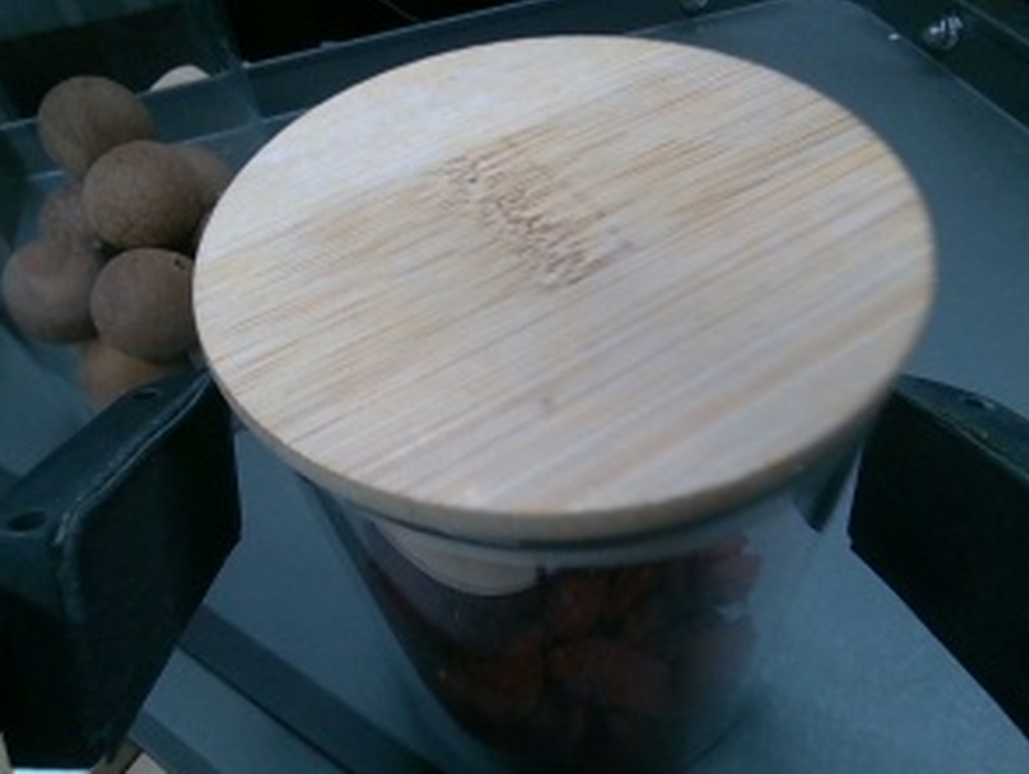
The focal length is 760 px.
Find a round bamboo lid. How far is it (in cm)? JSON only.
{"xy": [565, 260], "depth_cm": 6.6}
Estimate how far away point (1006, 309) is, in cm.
16.5
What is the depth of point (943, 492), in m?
0.072
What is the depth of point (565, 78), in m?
0.086
